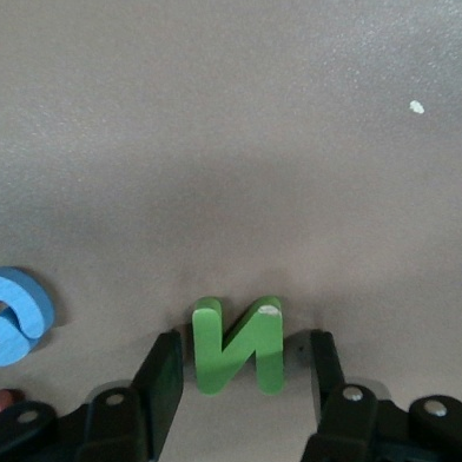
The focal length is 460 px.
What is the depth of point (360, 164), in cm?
14.8
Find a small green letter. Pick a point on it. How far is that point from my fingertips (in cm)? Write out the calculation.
Where the fingertips would meet: at (245, 355), depth ≈ 16.4 cm
Small green letter: at (257, 334), depth ≈ 14.9 cm
Forward = object depth − fingertip depth = 14.9 − 16.4 = -1.5 cm
Right of the fingertips ≈ 0.5 cm
Down from the fingertips ≈ -1.2 cm
Total distance = √(forward² + right² + down²) = √((-1.5)² + 0.5² + (-1.2)²) = 2.0 cm
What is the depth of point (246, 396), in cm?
16.1
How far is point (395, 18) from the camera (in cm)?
14.2
